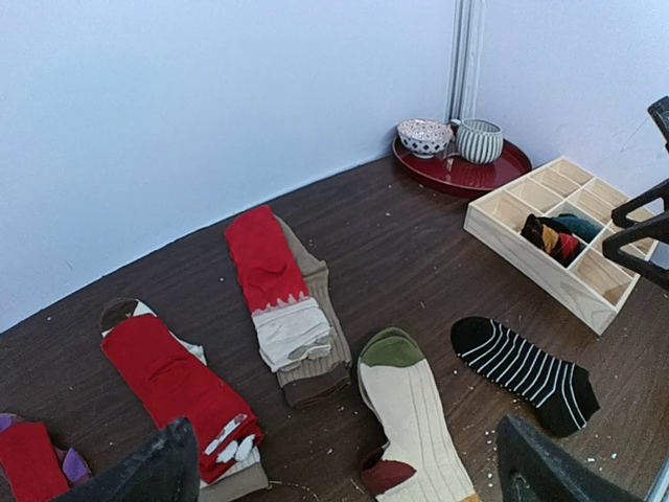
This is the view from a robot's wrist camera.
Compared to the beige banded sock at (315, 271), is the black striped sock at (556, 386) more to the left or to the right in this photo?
right

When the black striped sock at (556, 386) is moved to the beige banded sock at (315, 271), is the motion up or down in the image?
up

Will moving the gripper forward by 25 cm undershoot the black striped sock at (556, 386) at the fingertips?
No.

